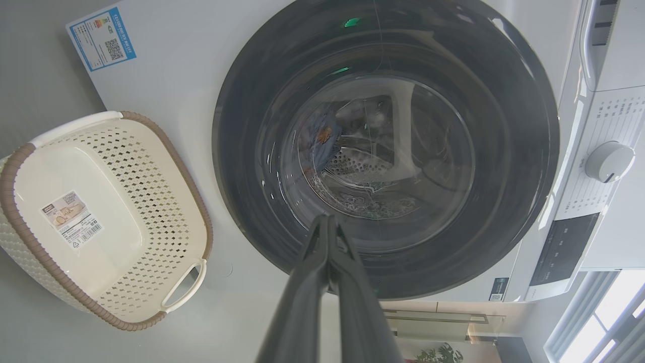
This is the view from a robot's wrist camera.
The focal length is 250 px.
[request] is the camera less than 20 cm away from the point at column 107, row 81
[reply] nope
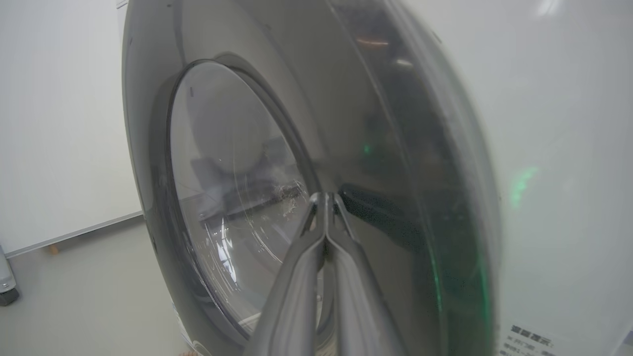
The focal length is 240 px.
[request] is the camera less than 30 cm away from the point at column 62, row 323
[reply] nope
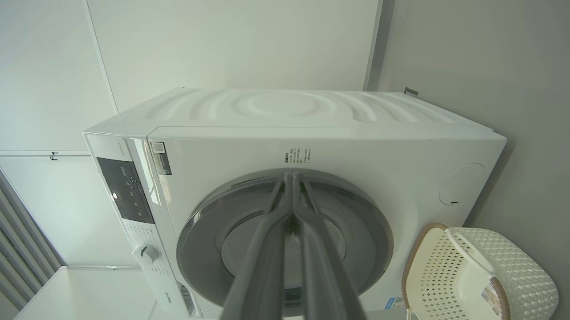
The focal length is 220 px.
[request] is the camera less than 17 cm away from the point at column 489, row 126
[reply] nope
